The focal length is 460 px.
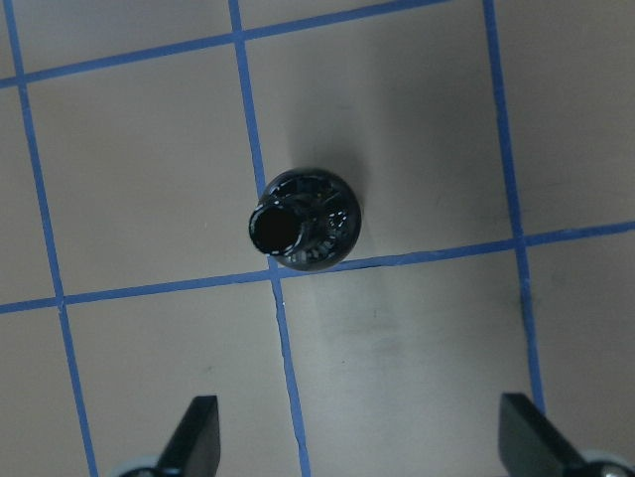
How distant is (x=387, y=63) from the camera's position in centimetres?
43.7

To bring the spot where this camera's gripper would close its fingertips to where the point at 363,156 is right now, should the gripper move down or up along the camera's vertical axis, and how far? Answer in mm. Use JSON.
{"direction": "up", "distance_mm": 137}

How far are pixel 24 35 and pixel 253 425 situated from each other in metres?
0.470

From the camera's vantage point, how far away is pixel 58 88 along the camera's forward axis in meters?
0.471

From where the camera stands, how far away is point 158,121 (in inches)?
18.26

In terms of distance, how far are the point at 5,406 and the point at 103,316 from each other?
16.3cm

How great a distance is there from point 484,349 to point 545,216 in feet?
0.461

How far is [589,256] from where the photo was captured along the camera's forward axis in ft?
1.422

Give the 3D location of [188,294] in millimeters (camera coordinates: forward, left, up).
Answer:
(477, 139, -59)

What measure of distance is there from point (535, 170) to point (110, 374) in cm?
48.0

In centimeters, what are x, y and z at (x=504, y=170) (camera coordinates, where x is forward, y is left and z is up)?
(43.4, -17.3, 6.4)

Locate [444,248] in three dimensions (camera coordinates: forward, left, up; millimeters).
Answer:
(446, -119, -11)

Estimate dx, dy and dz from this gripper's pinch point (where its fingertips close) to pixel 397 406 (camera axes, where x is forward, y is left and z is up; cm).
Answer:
(30.4, -6.4, -11.2)

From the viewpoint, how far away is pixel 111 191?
47.5cm

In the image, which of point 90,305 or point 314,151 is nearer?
point 314,151

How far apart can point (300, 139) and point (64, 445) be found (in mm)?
423

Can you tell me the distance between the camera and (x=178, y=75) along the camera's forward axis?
18.01 inches

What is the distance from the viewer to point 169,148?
1.526ft

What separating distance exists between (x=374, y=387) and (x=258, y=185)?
0.770 feet

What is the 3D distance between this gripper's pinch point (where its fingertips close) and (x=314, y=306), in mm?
305

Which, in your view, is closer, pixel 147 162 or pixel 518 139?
pixel 518 139

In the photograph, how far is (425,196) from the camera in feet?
1.456

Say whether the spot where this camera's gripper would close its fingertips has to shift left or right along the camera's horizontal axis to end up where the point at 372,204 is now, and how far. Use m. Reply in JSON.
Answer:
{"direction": "right", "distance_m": 0.038}

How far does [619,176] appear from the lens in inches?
16.72

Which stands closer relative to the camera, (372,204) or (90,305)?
(372,204)
